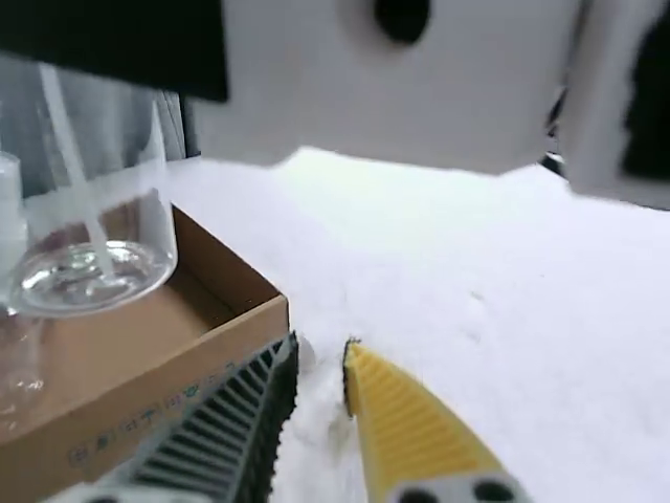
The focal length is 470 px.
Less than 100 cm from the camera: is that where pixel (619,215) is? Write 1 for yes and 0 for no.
1
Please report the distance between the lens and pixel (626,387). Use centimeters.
27.7 cm
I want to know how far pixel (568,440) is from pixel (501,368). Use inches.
2.1 in
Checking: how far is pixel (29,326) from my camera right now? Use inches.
11.7 in
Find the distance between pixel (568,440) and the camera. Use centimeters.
24.5 cm
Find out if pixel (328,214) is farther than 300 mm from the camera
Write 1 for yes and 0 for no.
1
